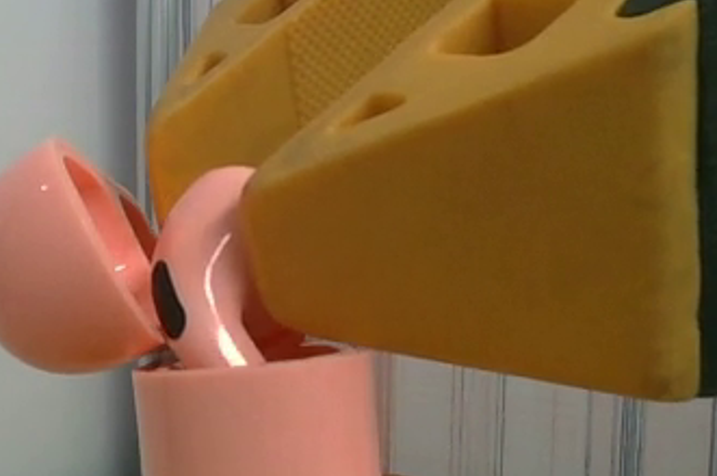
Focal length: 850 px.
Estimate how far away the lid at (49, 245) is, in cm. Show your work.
Physical span ≈ 1.9 cm
Edges: (10, 167), (110, 367)
Span in the image = √((110 − 10)² + (367 − 167)²) = 224 px
Distance from the camera = focal length × physical span / span in the image = 850 × 1.9 / 224 = 7.2 cm
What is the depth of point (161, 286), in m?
0.074
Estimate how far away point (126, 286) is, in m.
0.073
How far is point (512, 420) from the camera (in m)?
0.757
